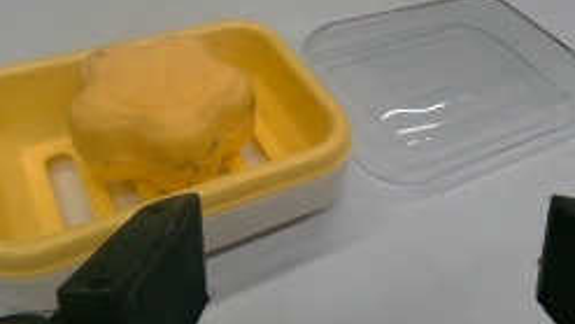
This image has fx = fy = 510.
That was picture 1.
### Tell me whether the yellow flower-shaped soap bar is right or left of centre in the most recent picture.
left

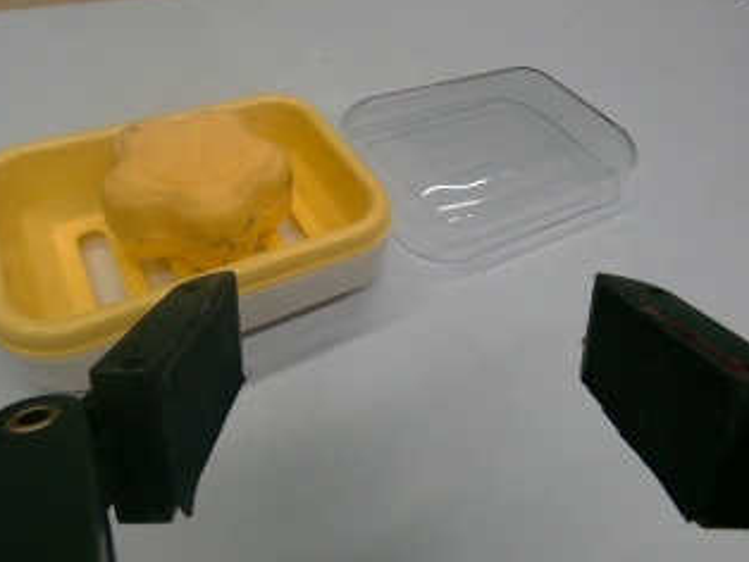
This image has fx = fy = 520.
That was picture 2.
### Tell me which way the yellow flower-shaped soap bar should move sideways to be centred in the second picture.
right

